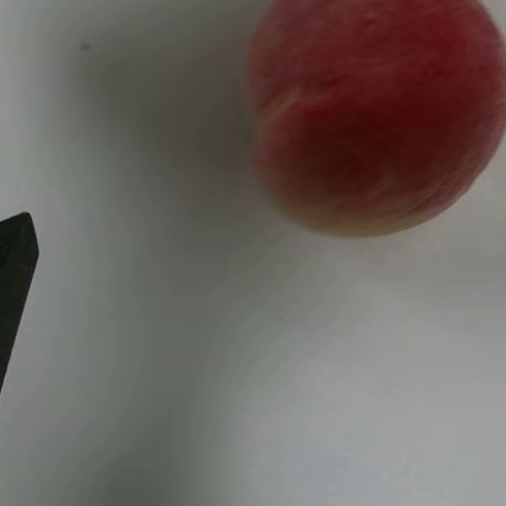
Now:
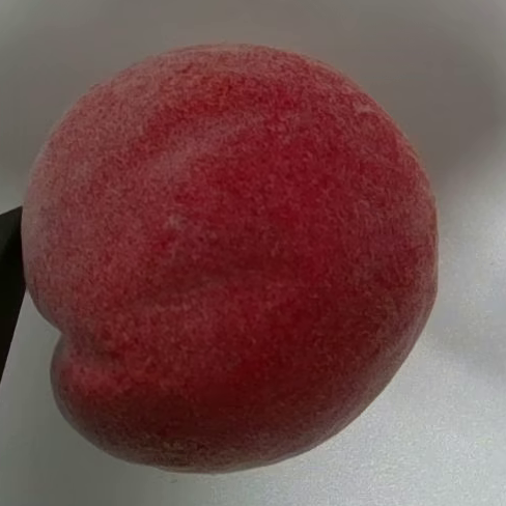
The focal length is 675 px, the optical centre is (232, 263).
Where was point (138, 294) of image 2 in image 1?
[353, 44]
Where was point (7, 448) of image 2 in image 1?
[158, 272]
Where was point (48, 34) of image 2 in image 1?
out of view
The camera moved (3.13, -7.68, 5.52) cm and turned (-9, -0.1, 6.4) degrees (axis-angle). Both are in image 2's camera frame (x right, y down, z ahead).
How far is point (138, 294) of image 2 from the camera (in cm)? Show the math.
Match in image 1: (353, 44)
Lens distortion: small
Without the rotation = (353, 44) rotated by (9, 0.1, -6.4) degrees = (329, -94)
Parallax in y = -94 - 294 = -388 px
Pixels from centre = -94 - 263 = -357 px
Depth = (focal length * move down - pixels from centre * move ahead) / parallax = (675 * (-7.68) - (-357) * 5.52) / (-388) = (-5184 - (-1970.64)) / (-388) = -3213.36 / (-388) = 8.3 cm
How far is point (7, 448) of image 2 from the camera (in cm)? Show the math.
Match in image 1: (158, 272)
Lens distortion: small
Without the rotation = (158, 272) rotated by (9, 0.1, -6.4) degrees = (154, 174)
Parallax in y = 174 - 448 = -274 px
Pixels from centre = 174 - 263 = -89 px
Depth = (focal length * move down - pixels from centre * move ahead) / parallax = (675 * (-7.68) - (-89) * 5.52) / (-274) = (-5184 - (-491.28)) / (-274) = -4692.72 / (-274) = 17.1 cm
